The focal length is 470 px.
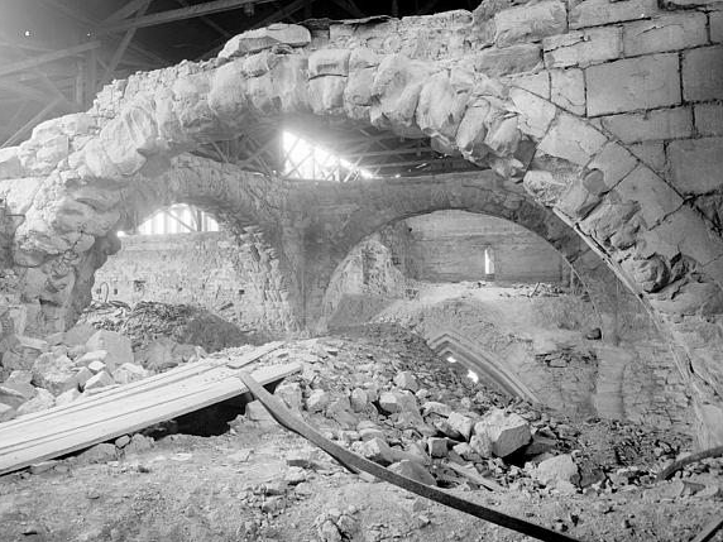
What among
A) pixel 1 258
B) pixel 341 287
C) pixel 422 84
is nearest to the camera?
pixel 422 84

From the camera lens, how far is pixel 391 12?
555 centimetres

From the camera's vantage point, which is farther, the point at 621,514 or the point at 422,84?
the point at 422,84

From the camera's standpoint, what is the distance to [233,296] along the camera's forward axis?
8.91 meters

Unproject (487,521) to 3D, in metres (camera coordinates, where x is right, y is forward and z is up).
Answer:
(0.45, 1.80, -0.91)

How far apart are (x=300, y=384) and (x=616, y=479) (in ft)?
7.39

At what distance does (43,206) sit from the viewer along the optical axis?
14.0 ft

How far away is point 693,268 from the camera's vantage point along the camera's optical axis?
241 cm

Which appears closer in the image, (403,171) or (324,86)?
(324,86)

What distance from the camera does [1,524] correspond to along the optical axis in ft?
5.41

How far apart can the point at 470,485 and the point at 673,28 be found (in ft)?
8.56

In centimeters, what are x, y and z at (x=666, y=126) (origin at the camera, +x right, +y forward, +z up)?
(150, 243, 72)

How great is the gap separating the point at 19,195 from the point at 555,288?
10.3 m

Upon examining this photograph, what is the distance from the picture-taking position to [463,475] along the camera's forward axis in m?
2.87

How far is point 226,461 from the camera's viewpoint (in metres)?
2.42

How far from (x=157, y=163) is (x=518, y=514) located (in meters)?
3.96

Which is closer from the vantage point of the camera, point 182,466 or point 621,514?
point 621,514

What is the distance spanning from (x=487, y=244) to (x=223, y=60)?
39.1 feet

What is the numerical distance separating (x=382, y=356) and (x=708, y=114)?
3.88m

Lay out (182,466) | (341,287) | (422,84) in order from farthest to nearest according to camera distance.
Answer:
(341,287) > (422,84) > (182,466)

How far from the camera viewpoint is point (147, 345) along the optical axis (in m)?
6.82

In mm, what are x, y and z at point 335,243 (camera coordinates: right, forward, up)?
(-473, 8318, 498)

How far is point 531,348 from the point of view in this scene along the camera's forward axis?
28.4 ft
